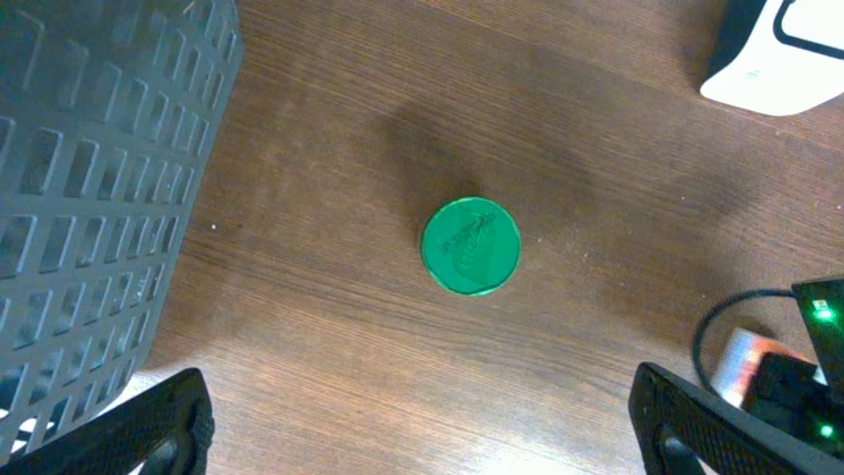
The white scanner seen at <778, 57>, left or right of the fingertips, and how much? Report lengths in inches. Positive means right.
10.3

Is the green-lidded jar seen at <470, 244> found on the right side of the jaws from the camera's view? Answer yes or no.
Yes.

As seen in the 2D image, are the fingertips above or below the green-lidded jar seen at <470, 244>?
Below.

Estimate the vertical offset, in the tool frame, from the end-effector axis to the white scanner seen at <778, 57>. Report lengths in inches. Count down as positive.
-2.2

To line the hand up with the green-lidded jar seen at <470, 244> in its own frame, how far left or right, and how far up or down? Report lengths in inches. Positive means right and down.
[1.2, 2.2]

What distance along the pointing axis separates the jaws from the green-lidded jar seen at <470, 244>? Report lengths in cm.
18.4

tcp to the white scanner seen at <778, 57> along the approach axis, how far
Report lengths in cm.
27.0

